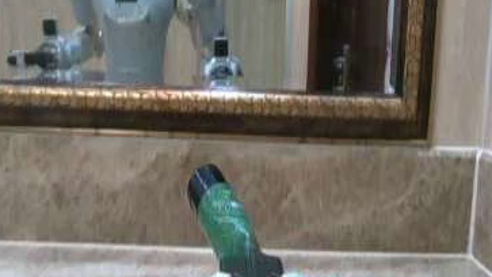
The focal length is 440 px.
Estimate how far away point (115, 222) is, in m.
0.649
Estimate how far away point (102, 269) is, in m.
0.587
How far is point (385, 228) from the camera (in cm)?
66.1
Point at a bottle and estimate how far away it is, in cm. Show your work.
Pixel: (227, 222)
Edge pixels: (206, 235), (248, 216)
Size in pixels = √((248 − 206)² + (235 − 216)²) = 46 px
Physical size ≈ 2.6 cm
Distance = focal length × physical size ÷ size in pixels = 440 × 2.6 ÷ 46 = 24.9 cm
